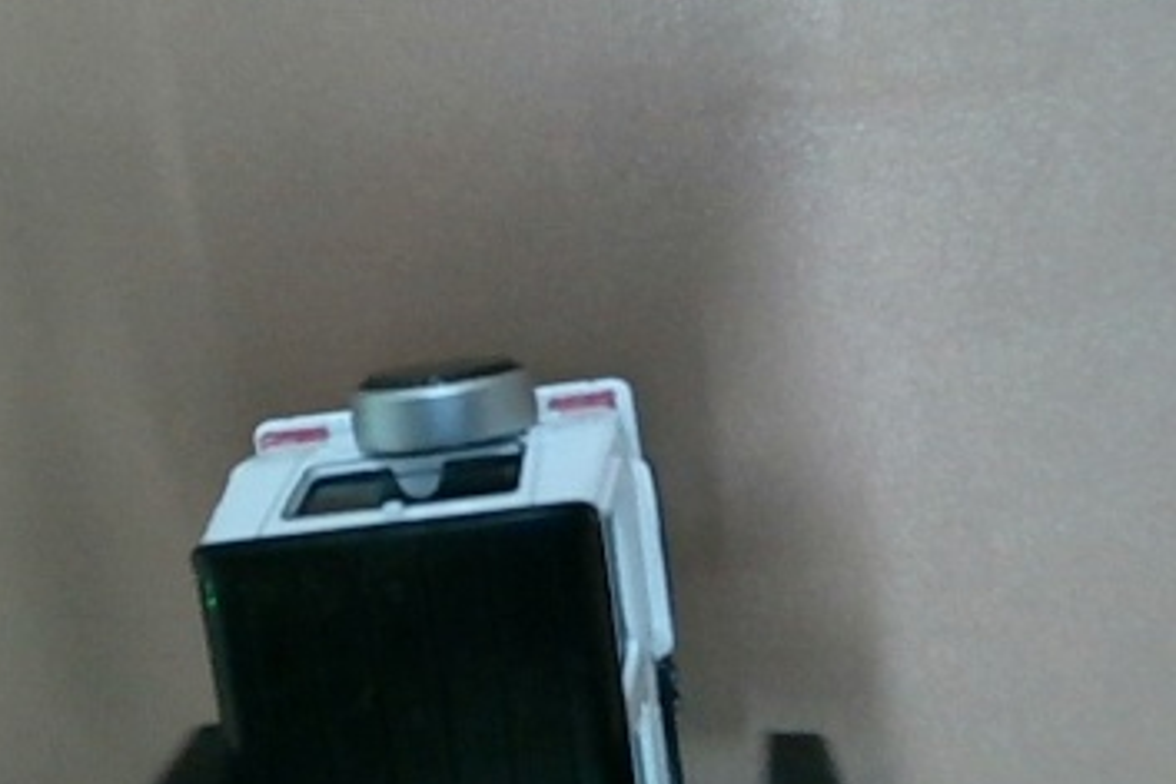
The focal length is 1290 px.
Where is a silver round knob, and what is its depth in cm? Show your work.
Pixel: (446, 403)
Opposite edges: (353, 419), (533, 391)
Size in pixels = sqrt((533 - 353)**2 + (419 - 391)**2) = 182 px
Physical size ~ 2.1 cm
Distance = focal length * physical size / size in pixels = 1290 * 2.1 / 182 = 14.9 cm
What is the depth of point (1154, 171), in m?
0.181
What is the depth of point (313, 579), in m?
0.134
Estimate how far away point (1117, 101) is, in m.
0.180
